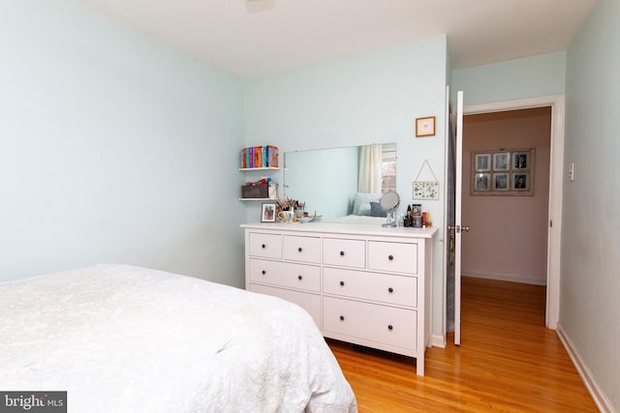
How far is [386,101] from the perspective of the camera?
256 cm

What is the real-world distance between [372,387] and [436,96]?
2.11m

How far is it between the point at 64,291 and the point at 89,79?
1380 millimetres

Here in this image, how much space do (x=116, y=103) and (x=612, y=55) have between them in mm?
2990

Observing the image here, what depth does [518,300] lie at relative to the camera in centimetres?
344

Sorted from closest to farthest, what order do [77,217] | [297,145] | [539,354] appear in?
[77,217] → [539,354] → [297,145]

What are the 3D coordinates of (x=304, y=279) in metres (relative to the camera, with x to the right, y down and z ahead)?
(-0.04, 0.56, 2.38)

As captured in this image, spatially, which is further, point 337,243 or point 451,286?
point 451,286

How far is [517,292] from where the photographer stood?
3.70 m

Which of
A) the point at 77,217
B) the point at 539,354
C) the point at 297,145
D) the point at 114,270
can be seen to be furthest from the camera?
the point at 297,145

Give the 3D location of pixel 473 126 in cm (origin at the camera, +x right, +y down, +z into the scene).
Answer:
(234, -115, 443)

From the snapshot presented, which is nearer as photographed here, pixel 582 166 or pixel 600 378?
pixel 600 378

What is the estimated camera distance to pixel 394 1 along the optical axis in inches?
75.6

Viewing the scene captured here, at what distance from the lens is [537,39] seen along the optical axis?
7.83ft

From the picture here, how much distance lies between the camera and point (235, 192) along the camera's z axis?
312 centimetres

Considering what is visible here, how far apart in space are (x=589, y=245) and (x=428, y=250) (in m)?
0.96

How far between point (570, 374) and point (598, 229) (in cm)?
99

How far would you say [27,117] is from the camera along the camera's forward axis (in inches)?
65.7

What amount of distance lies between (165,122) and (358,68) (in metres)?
1.66

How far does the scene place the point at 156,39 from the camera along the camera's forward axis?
2.35m

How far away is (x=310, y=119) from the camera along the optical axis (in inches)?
114

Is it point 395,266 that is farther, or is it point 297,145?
point 297,145

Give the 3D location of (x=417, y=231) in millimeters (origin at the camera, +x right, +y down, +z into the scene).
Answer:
(728, 171, 2098)
